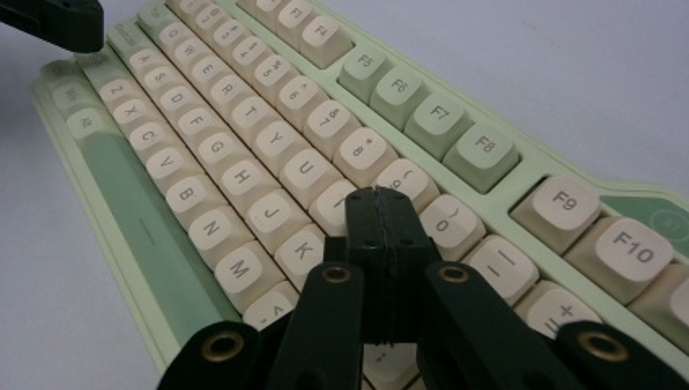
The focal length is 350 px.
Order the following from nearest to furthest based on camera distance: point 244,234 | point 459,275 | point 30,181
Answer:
point 459,275
point 244,234
point 30,181

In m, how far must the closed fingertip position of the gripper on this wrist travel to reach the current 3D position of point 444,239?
0.024

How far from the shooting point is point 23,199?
17.5cm

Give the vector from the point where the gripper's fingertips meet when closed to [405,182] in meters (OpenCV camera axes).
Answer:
(0.011, -0.010, 0.000)

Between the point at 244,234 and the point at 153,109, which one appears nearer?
the point at 244,234

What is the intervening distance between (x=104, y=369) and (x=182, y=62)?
13.2 cm

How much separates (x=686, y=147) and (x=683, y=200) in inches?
2.42

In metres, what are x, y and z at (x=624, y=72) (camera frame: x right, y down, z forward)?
(0.133, -0.058, 0.166)

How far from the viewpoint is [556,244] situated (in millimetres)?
100

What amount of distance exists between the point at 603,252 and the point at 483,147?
43 mm

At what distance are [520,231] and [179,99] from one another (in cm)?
14.2

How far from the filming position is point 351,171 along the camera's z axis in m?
0.121

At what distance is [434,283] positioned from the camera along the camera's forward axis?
0.219 feet

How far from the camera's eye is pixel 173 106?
0.495 feet

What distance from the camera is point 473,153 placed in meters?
0.112

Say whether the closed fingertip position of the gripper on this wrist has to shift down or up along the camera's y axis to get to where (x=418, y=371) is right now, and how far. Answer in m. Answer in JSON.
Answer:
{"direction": "down", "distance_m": 0.034}

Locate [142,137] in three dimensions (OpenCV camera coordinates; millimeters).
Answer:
(-83, -24, 145)

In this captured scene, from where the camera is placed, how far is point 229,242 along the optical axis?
116mm

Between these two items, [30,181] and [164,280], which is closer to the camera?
[164,280]

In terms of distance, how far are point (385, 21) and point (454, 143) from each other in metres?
0.125

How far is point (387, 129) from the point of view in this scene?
5.12 inches

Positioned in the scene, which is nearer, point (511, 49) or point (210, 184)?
point (210, 184)

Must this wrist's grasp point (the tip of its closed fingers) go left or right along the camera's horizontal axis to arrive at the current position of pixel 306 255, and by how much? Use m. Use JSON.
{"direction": "left", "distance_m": 0.020}

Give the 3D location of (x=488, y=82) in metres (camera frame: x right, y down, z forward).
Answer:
(0.072, -0.056, 0.174)

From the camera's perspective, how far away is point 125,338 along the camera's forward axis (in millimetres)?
134

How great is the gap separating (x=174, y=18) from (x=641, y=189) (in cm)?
21.4

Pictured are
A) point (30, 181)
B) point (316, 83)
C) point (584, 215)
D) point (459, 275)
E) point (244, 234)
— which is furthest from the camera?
point (30, 181)
